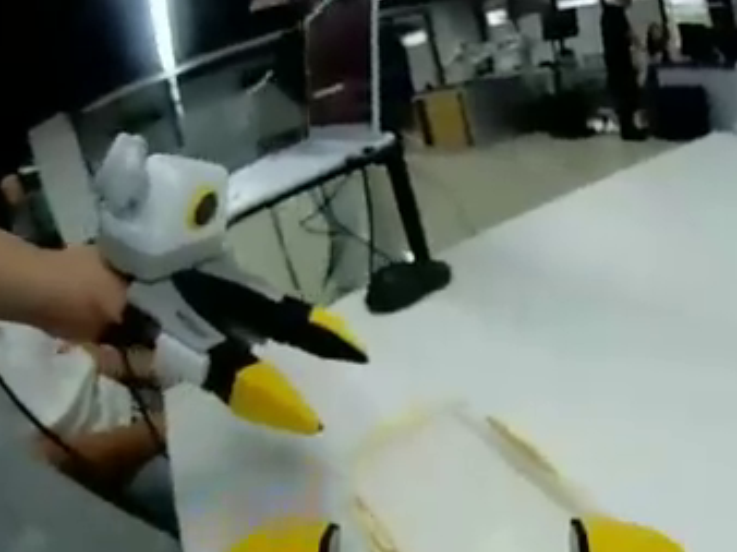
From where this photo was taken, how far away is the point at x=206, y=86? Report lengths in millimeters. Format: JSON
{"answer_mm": 4686}
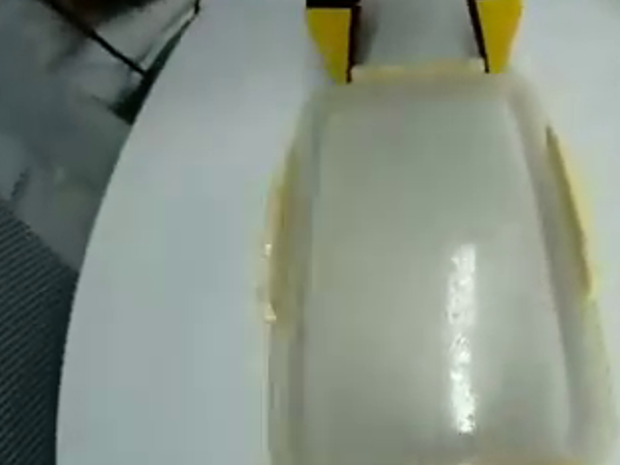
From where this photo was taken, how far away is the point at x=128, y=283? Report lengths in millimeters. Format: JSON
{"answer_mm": 185}
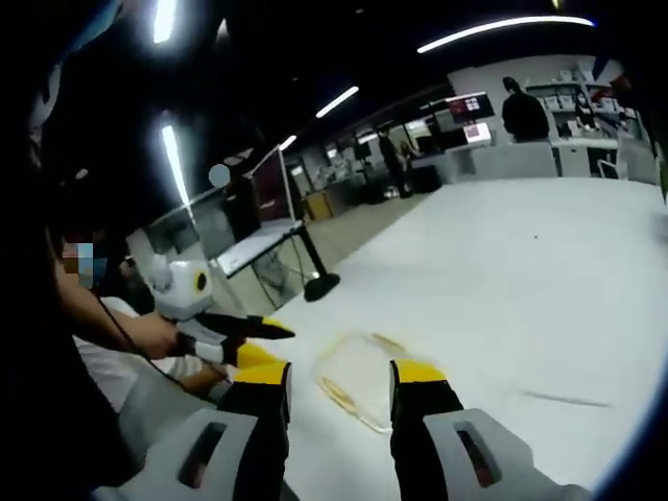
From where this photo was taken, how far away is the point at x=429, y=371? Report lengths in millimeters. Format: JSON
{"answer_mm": 87}
